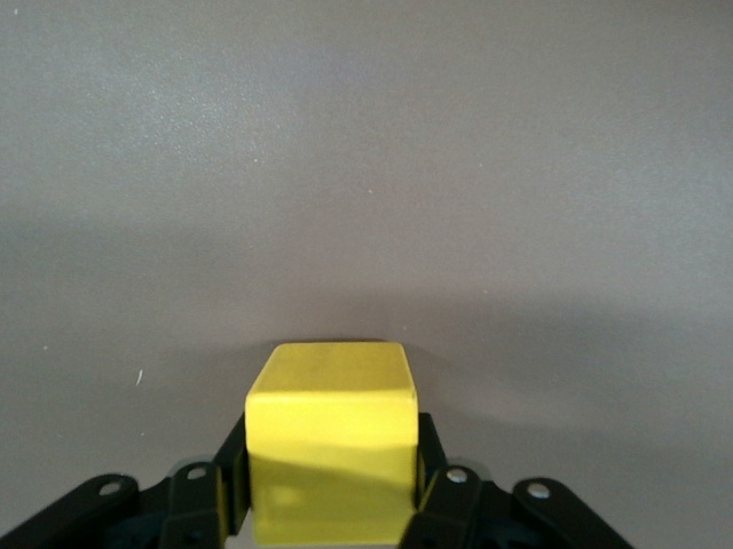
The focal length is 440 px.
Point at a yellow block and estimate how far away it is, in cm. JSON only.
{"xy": [329, 406], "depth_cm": 12.6}
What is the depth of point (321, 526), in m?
0.128
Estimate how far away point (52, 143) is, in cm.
16.7
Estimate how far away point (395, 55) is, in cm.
16.3
